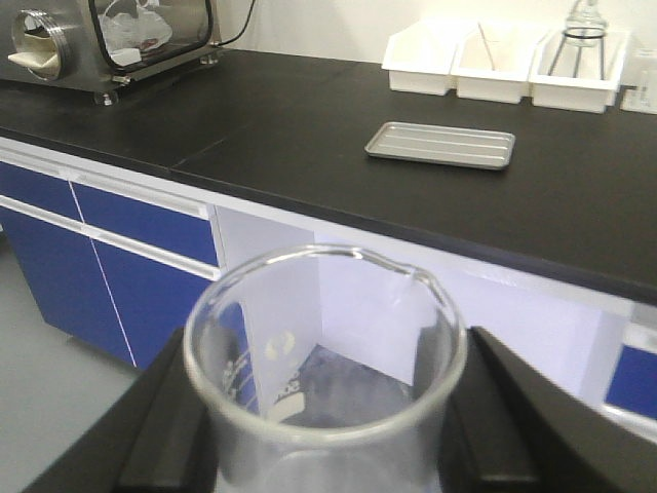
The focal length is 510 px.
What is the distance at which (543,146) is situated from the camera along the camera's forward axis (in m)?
0.881

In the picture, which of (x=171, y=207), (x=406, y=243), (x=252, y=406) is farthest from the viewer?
(x=171, y=207)

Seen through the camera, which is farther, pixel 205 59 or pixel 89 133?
pixel 205 59

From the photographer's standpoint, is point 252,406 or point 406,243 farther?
point 406,243

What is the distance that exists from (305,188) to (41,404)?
118.8cm

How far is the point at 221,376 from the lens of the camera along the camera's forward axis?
11.6 centimetres

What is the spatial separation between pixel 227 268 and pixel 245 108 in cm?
35.3

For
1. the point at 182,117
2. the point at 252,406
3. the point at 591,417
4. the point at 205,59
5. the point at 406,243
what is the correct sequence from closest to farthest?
the point at 591,417
the point at 252,406
the point at 406,243
the point at 182,117
the point at 205,59

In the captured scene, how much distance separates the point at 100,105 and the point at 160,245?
406 mm

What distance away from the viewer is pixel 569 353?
0.729m

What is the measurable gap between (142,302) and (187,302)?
0.173 m

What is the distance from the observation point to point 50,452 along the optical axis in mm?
1350

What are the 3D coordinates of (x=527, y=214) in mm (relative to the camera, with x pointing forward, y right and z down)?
(700, 271, -20)

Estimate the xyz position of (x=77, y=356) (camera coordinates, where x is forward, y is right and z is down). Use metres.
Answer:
(1.640, -0.804, 0.410)

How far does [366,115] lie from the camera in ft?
3.463

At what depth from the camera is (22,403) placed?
148.7cm

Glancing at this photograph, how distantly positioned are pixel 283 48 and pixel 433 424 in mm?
1519

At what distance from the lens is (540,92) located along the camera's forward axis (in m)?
1.033

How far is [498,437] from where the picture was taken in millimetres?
86

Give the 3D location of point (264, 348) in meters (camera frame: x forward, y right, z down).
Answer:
(0.131, -0.017, 0.031)

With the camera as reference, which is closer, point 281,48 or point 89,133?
point 89,133

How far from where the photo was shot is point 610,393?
69.7 centimetres

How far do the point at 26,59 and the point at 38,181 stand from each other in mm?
282
